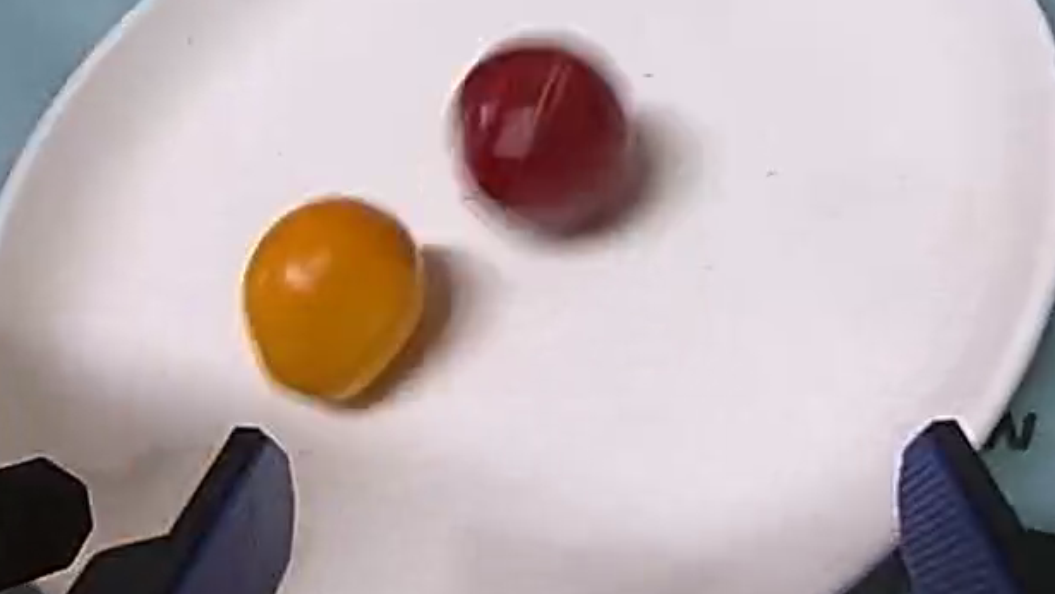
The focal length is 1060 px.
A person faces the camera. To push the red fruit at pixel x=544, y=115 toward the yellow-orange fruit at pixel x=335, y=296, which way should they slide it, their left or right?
right
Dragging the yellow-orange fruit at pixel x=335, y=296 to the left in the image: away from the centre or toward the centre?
away from the centre
